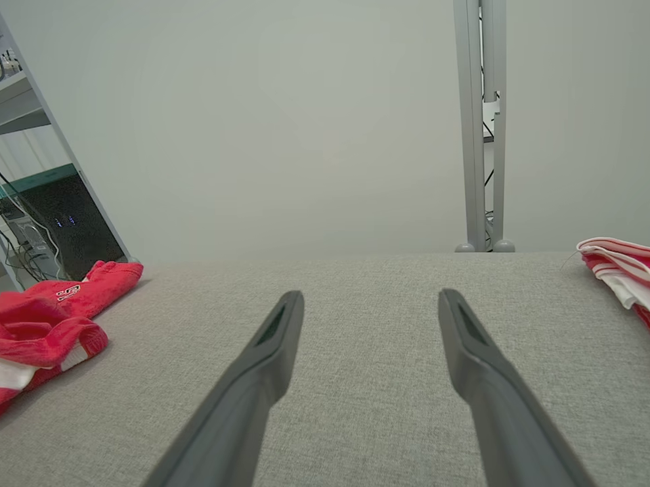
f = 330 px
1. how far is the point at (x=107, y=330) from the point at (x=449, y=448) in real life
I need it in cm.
Roughly 36.3 centimeters in a straight line.
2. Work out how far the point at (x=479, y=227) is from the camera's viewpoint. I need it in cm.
Approximately 61.3 centimeters.
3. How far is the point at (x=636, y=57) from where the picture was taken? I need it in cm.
Its depth is about 40.7 centimeters.
